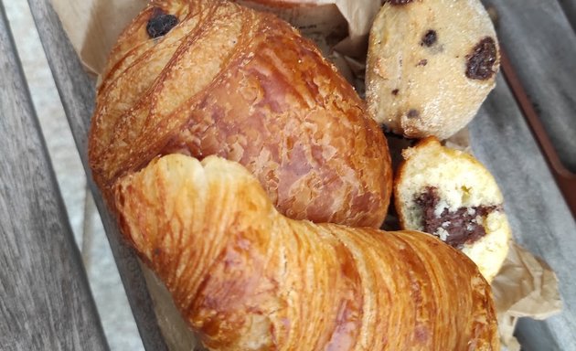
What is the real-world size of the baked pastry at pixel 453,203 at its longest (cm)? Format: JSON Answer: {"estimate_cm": 5.2}
